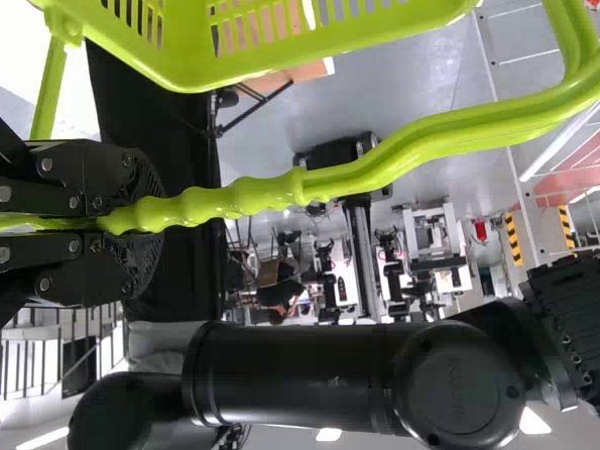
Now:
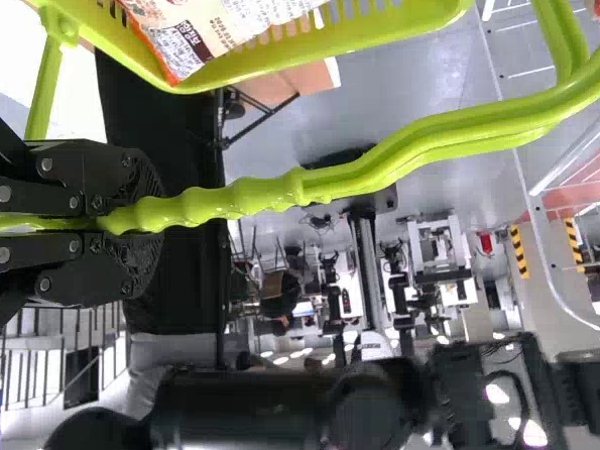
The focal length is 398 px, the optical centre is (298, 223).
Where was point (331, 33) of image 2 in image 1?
moved
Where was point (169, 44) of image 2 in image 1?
moved
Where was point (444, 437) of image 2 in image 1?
moved
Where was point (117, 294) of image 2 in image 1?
on the gripper
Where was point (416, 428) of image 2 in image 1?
moved
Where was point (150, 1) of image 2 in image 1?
moved
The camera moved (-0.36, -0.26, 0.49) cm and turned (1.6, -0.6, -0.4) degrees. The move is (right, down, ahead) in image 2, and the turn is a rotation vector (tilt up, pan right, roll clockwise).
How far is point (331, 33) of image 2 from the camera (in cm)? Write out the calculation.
Same point in image 1: it moved, so can't triangulate
Estimated depth ≈ 33.4 cm
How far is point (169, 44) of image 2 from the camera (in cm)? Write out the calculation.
Same point in image 1: it moved, so can't triangulate
Estimated depth ≈ 32.0 cm
